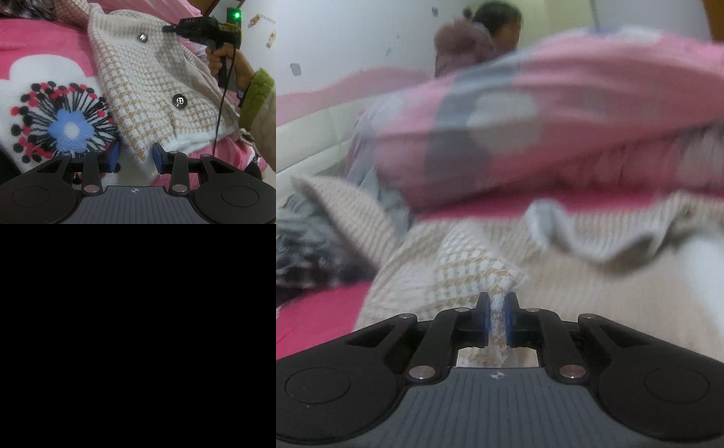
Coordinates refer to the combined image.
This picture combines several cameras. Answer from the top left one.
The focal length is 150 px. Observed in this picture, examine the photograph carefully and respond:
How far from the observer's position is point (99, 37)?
23.1 cm

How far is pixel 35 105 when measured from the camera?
0.121 m

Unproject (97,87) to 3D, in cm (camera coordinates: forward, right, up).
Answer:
(18.5, -5.1, 3.2)

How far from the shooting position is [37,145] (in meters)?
0.114

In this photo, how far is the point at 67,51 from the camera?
211 millimetres

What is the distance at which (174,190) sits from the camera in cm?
6.2

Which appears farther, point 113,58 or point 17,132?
point 113,58

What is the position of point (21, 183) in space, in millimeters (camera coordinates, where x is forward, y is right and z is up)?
(53, -60, -37)

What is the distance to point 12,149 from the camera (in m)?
0.098

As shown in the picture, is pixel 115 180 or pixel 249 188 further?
pixel 115 180

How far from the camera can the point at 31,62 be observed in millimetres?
145

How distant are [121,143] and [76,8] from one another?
34.0 cm

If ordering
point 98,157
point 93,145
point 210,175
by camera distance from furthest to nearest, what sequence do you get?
point 93,145
point 98,157
point 210,175

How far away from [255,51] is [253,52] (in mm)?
30

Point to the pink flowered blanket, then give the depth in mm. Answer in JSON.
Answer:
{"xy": [26, 45], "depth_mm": 158}

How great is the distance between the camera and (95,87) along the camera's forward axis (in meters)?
0.183

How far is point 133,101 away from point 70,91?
0.072 m

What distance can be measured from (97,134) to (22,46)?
0.174m
